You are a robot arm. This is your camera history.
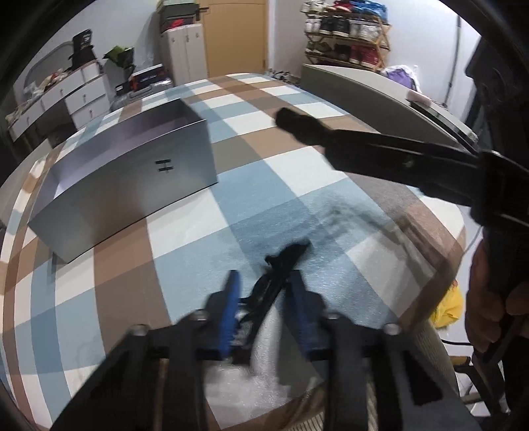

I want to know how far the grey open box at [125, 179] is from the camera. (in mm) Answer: 124 mm.
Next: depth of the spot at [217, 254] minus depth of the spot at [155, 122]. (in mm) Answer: -44 mm.
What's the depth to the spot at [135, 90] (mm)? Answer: 922 mm.
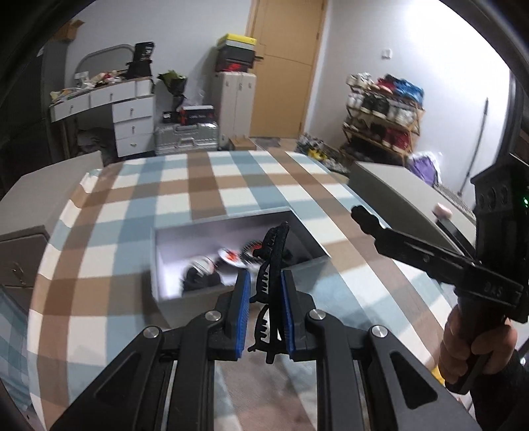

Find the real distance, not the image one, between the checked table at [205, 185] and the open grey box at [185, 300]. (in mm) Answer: 306 mm.
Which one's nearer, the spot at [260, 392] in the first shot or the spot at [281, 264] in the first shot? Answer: The spot at [260, 392] in the first shot.
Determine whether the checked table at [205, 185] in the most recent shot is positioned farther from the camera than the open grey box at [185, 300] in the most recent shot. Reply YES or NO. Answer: YES.
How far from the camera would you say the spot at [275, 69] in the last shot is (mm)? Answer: 1743 mm.
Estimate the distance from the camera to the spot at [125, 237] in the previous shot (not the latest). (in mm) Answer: 146 mm.
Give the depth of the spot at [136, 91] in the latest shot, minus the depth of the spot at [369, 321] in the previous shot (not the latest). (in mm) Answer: 934 mm.
